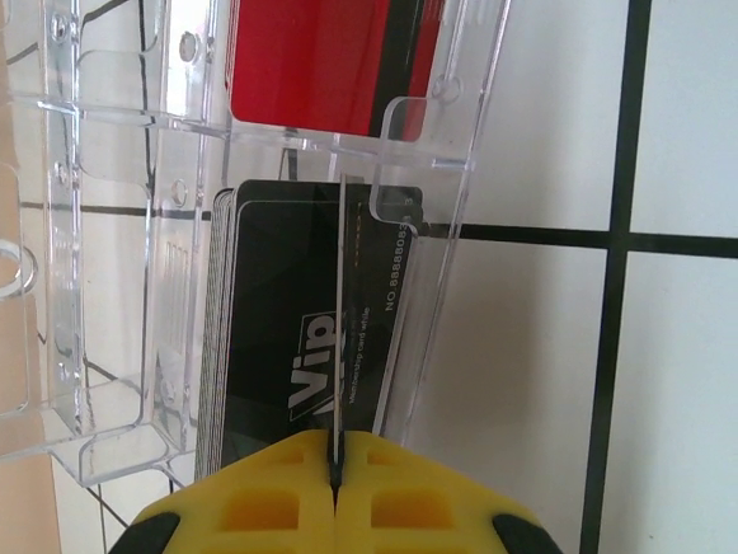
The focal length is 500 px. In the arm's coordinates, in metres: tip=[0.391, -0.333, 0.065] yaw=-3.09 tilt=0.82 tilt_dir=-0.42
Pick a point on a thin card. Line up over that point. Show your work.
Thin card: pixel (338, 348)
Going straight down, the gripper lands at: (478, 385)
Error right in the image ~ -0.022 m
Error up in the image ~ 0.012 m
Image right, in the arm's axes = (cos(yaw), sin(yaw)) = (cos(-3.09), sin(-3.09)) = (-0.999, -0.052)
Image up, in the arm's axes = (-sin(yaw), cos(yaw)) = (0.052, -0.999)
Move = error right * image right + error up * image up = -0.022 * (-0.999, -0.052) + 0.012 * (0.052, -0.999) = (0.023, -0.011) m
Goal = tip + move = (0.391, -0.333) + (0.023, -0.011) = (0.414, -0.344) m
Length of the move = sqrt(0.023**2 + (-0.011)**2) = 0.025 m
Lined up already (within 0.02 m)? 0.025 >= 0.02, so no
